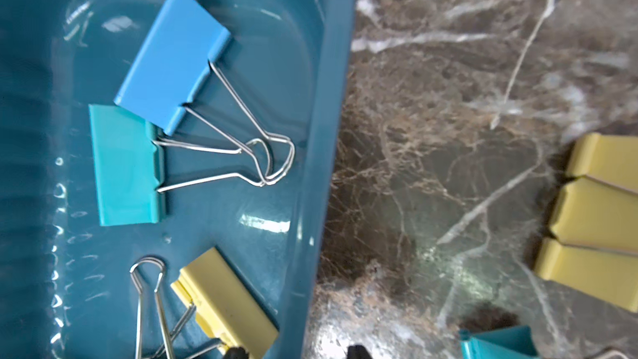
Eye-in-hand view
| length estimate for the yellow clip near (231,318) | 5 centimeters |
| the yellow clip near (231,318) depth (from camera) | 13 centimeters |
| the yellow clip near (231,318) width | 3 centimeters |
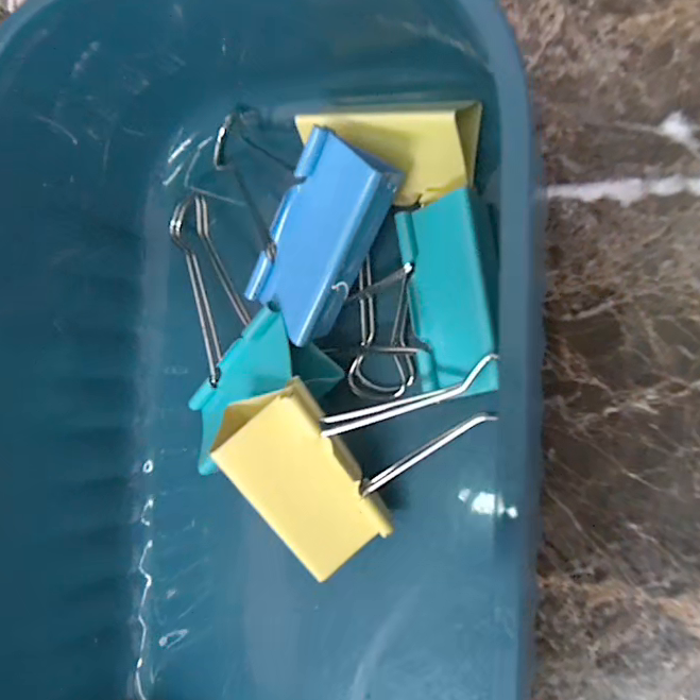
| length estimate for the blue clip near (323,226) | 5 centimeters |
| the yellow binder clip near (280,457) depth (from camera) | 20 centimeters |
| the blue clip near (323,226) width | 3 centimeters |
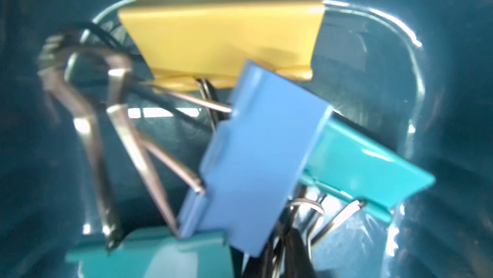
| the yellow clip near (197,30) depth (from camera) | 7 centimeters |
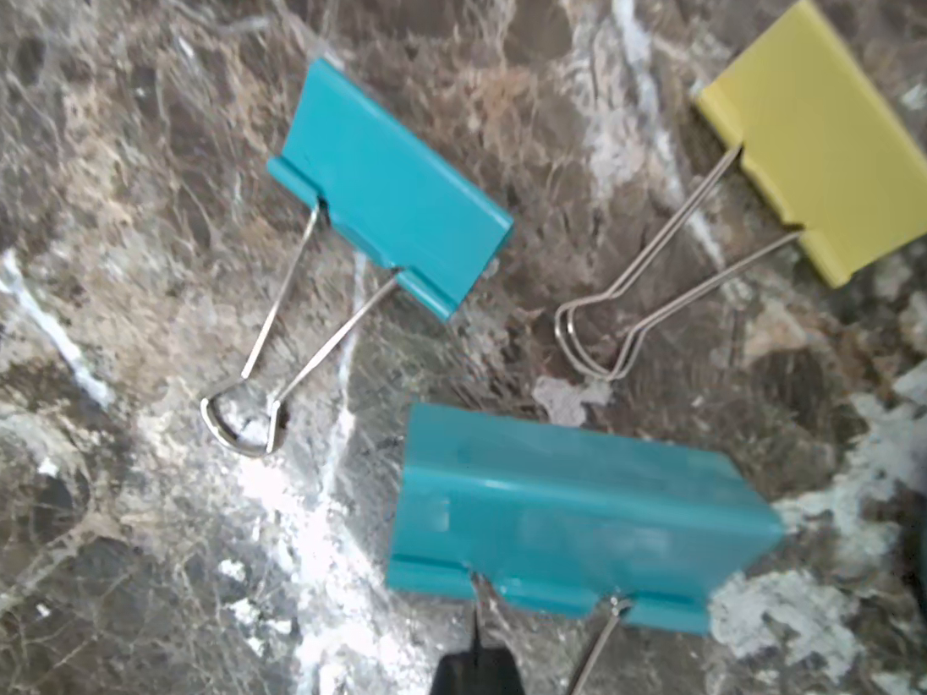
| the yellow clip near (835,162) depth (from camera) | 12 centimeters |
